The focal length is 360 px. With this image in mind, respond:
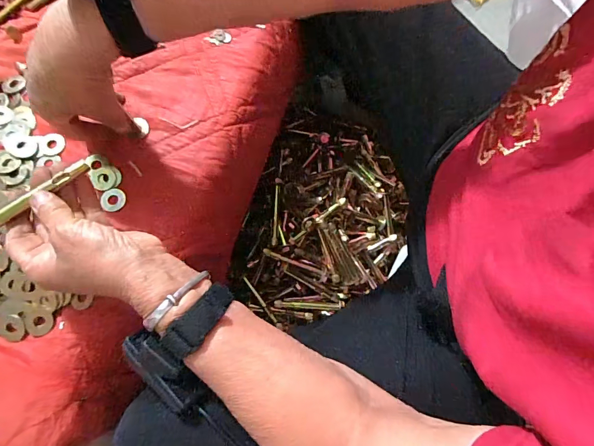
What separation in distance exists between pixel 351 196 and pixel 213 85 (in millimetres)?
292

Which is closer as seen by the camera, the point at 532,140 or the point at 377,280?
the point at 532,140

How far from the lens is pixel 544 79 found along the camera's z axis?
0.711 ft

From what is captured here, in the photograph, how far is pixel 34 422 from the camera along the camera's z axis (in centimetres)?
31.1

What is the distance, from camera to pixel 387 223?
1.954 feet

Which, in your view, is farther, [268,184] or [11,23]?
[268,184]

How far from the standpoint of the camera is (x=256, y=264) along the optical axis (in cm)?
55.8

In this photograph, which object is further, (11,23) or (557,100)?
(11,23)

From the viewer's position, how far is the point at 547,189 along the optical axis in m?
0.216

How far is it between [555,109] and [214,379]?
27.7 centimetres

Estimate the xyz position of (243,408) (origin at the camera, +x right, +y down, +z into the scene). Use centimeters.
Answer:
(-3.7, 12.9, 24.7)

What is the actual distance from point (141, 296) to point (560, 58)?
0.304 meters

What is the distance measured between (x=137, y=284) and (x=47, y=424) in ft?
0.582

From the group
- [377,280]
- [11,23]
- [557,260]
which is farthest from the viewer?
[377,280]

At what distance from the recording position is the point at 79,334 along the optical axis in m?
0.322

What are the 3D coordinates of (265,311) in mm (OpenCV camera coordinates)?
(-48, 133, 539)

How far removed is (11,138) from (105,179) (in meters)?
0.108

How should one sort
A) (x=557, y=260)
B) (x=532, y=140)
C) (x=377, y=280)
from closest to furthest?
1. (x=557, y=260)
2. (x=532, y=140)
3. (x=377, y=280)

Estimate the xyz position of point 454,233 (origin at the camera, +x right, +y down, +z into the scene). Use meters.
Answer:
(0.132, 0.009, 0.299)

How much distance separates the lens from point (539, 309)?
19.9cm

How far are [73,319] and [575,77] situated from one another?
415mm

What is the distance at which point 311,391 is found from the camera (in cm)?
24.9

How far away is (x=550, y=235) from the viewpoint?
8.13 inches
